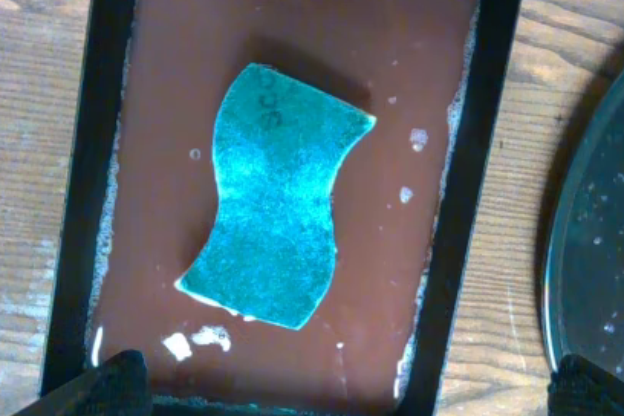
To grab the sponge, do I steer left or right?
left
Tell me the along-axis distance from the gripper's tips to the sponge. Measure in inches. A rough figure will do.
6 in
